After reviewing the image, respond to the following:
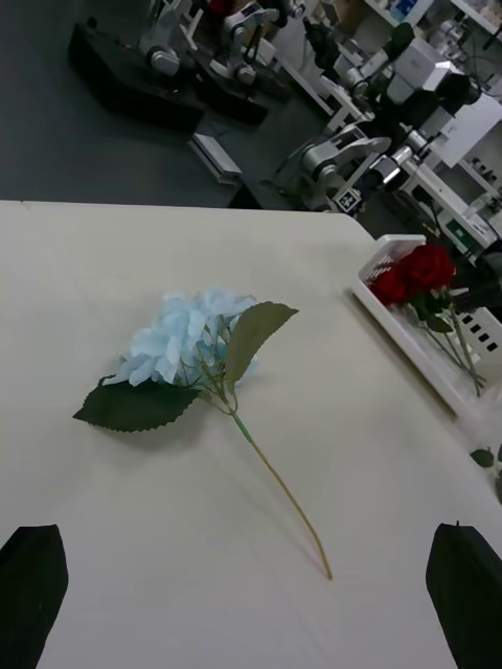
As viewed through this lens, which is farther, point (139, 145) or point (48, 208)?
point (139, 145)

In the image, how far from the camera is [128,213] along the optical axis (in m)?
0.54

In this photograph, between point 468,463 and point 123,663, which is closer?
point 123,663

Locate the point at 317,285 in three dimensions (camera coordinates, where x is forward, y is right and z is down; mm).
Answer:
(733, 122, -87)

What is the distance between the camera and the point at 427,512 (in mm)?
509

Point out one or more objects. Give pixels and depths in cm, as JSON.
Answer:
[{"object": "blue flower", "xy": [185, 341], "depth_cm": 33.4}]

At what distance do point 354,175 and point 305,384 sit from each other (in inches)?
79.62

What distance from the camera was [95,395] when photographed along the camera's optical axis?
345 millimetres

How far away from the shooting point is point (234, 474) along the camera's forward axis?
381mm

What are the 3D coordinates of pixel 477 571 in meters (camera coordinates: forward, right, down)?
(0.082, 0.046, 0.048)

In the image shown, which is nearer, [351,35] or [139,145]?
[139,145]

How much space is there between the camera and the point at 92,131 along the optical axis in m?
2.15

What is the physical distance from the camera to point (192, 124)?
107.49 inches

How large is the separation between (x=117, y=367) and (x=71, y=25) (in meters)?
3.44

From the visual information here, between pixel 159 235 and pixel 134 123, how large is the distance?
7.538ft

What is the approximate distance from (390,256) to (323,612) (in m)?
0.66

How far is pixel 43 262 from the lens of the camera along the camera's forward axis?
408 millimetres

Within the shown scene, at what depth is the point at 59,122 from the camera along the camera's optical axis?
202.6 centimetres
